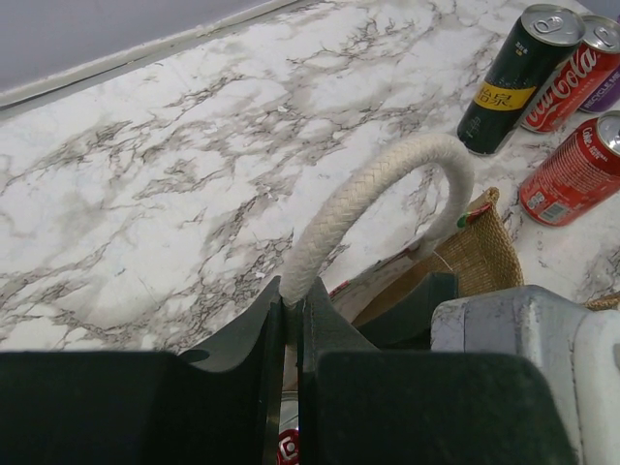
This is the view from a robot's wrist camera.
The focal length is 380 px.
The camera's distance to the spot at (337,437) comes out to 2.9 centimetres.
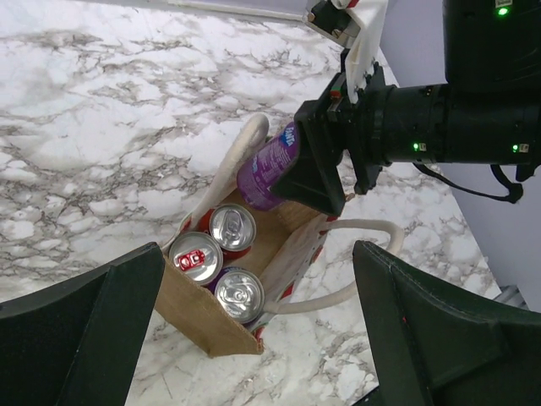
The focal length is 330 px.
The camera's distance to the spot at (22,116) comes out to 41.0 centimetres.
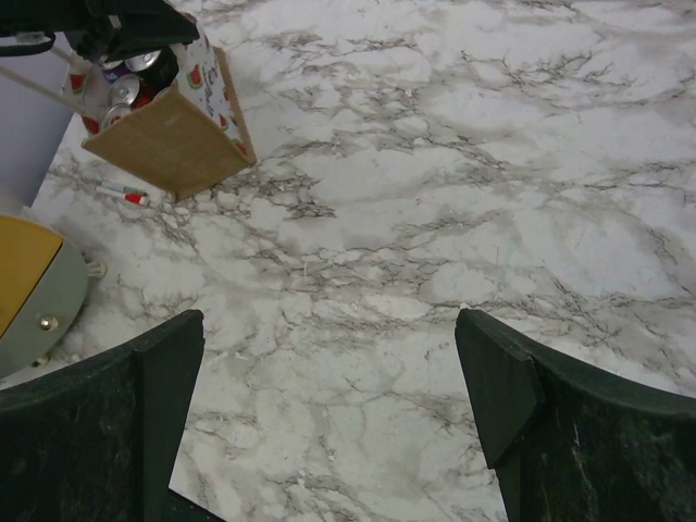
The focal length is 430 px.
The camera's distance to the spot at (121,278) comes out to 61.8 centimetres.
